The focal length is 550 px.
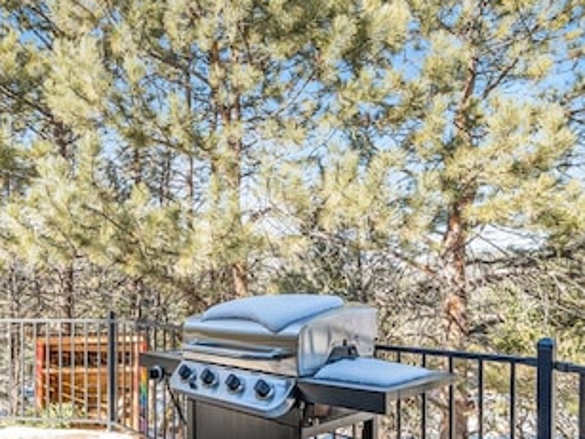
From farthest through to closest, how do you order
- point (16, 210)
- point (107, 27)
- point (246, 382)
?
point (107, 27) > point (16, 210) > point (246, 382)

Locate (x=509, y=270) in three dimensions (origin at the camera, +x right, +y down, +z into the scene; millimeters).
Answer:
(2425, 624, 6758)

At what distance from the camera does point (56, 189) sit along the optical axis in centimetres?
494

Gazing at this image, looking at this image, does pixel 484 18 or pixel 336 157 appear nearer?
pixel 336 157

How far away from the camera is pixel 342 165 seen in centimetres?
537

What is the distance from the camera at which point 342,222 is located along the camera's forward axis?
18.2 ft

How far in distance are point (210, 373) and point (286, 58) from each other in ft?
15.3

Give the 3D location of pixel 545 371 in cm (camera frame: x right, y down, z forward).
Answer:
(86, 54, 202)

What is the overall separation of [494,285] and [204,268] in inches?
133

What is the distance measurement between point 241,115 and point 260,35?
33.7 inches

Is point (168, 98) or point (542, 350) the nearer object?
point (542, 350)

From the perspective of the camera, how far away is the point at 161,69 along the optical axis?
631cm

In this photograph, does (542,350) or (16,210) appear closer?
(542,350)

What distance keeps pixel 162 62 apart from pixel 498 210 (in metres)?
3.86

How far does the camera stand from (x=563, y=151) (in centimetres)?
559

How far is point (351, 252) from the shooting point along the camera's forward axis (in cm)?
623

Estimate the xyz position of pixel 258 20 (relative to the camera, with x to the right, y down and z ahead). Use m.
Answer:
(-0.40, -1.96, 5.82)

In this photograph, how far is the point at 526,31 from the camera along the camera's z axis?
6565 mm

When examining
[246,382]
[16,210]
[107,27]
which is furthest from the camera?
[107,27]

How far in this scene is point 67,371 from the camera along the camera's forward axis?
21.3 feet

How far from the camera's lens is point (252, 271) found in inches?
244

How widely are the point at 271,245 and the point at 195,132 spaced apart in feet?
4.67

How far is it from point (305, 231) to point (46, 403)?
3777 millimetres
